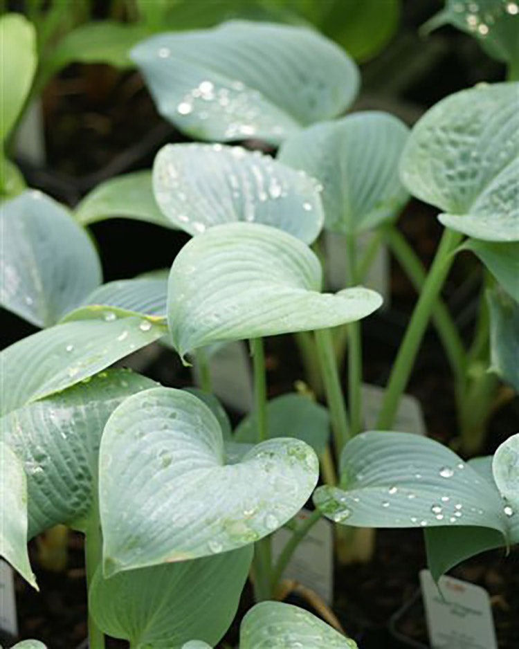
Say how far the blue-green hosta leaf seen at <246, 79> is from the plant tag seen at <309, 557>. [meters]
0.36 meters

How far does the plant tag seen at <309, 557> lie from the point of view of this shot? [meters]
1.25 meters

